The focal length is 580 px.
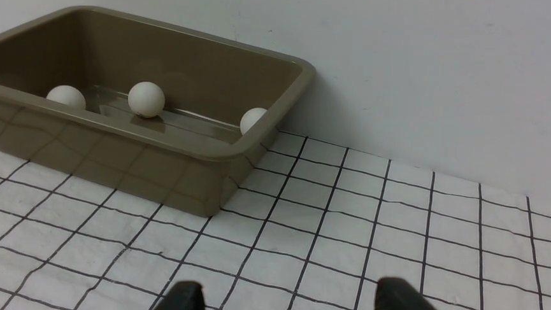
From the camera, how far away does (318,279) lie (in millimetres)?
471

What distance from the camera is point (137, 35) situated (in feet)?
2.194

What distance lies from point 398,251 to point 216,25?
12.57 inches

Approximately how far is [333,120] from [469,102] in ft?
0.480

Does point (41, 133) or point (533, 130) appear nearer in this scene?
point (41, 133)

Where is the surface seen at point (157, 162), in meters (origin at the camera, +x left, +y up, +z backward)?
(0.100, -0.007, -0.488)

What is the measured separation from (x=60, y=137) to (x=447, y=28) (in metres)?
0.375

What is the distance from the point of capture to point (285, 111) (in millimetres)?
526

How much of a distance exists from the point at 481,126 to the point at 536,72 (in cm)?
7.4

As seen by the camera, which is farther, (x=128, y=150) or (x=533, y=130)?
(x=533, y=130)

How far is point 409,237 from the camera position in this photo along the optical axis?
531mm

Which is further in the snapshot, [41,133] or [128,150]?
[41,133]

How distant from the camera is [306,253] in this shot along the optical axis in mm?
496

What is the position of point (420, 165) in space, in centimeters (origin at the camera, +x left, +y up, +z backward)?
(-16.1, -1.2, -64.0)

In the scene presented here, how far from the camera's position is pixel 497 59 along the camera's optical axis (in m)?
0.560

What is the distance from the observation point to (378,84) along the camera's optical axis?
61.4 centimetres

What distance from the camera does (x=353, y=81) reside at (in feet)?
2.040

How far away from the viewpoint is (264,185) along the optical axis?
57.7 cm

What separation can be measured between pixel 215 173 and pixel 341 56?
21.9cm

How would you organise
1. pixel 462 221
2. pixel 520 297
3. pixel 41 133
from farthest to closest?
pixel 462 221 → pixel 41 133 → pixel 520 297

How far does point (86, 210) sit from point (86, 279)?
8.8 centimetres

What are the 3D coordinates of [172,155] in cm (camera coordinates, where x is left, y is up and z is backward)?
(8.4, 0.0, -47.2)

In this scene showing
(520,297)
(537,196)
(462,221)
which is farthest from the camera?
(537,196)
